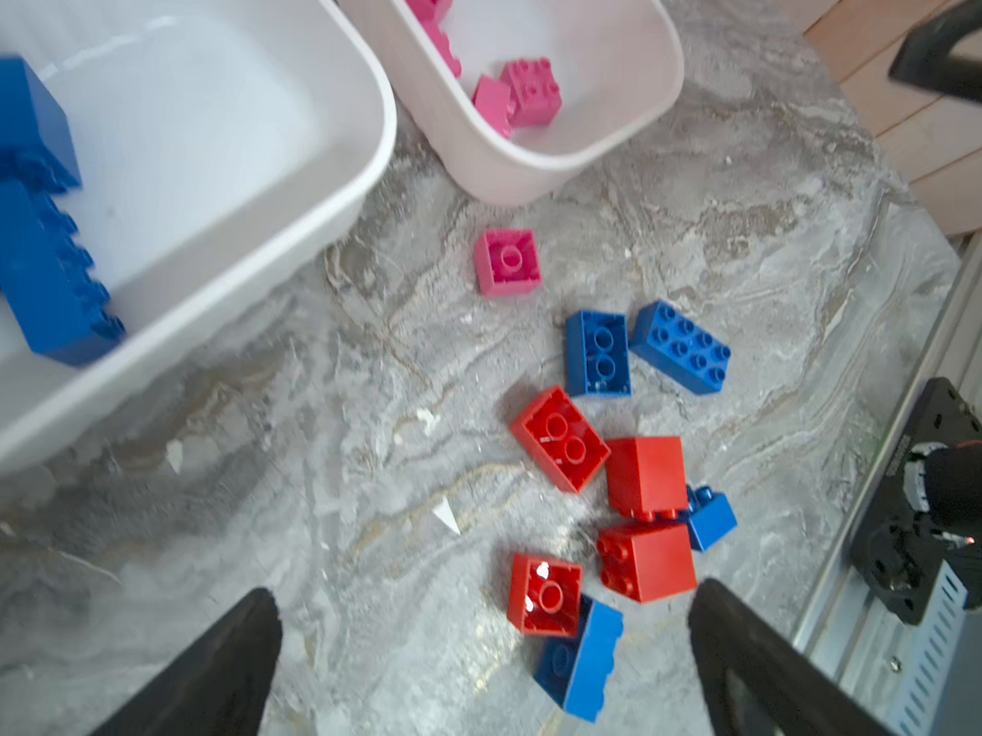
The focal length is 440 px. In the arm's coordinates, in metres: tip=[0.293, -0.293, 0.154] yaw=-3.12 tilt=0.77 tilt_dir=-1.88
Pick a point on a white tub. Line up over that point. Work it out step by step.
White tub: pixel (207, 67)
Going straight down, the gripper lands at: (394, 535)
Offset right in the picture ≈ -0.110 m
Offset up in the picture ≈ 0.225 m
Picture right, in the arm's axes = (cos(yaw), sin(yaw)) = (cos(-3.12), sin(-3.12)) = (-1.000, -0.022)
Picture up, in the arm's axes = (-sin(yaw), cos(yaw)) = (0.022, -1.000)
Move = offset right × picture right + offset up × picture up = -0.110 × (-1.000, -0.022) + 0.225 × (0.022, -1.000) = (0.115, -0.223) m
Goal = tip + move = (0.293, -0.293) + (0.115, -0.223) = (0.408, -0.516) m
Distance to move = √(0.115² + (-0.223)²) = 0.251 m
Lined up before moving (within 0.02 m)? 0.251 ≥ 0.02, so no
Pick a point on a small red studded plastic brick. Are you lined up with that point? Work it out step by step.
Small red studded plastic brick: pixel (545, 591)
Going straight down, the gripper lands at: (394, 535)
Offset right in the picture ≈ 0.078 m
Offset up in the picture ≈ -0.028 m
Picture right, in the arm's axes = (cos(yaw), sin(yaw)) = (cos(-3.12), sin(-3.12)) = (-1.000, -0.022)
Picture up, in the arm's axes = (-sin(yaw), cos(yaw)) = (0.022, -1.000)
Move = offset right × picture right + offset up × picture up = 0.078 × (-1.000, -0.022) + (-0.028) × (0.022, -1.000) = (-0.079, 0.026) m
Goal = tip + move = (0.293, -0.293) + (-0.079, 0.026) = (0.214, -0.267) m
Distance to move = √((-0.079)² + 0.026²) = 0.083 m
Lined up (within 0.02 m)? 0.083 ≥ 0.02, so no
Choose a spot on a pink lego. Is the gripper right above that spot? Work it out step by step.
Pink lego: pixel (506, 257)
Going straight down, the gripper lands at: (394, 535)
Offset right in the picture ≈ 0.057 m
Offset up in the picture ≈ 0.145 m
Picture right, in the arm's axes = (cos(yaw), sin(yaw)) = (cos(-3.12), sin(-3.12)) = (-1.000, -0.022)
Picture up, in the arm's axes = (-sin(yaw), cos(yaw)) = (0.022, -1.000)
Move = offset right × picture right + offset up × picture up = 0.057 × (-1.000, -0.022) + 0.145 × (0.022, -1.000) = (-0.054, -0.146) m
Goal = tip + move = (0.293, -0.293) + (-0.054, -0.146) = (0.239, -0.439) m
Distance to move = √((-0.054)² + (-0.146)²) = 0.156 m
Lined up (within 0.02 m)? 0.156 ≥ 0.02, so no
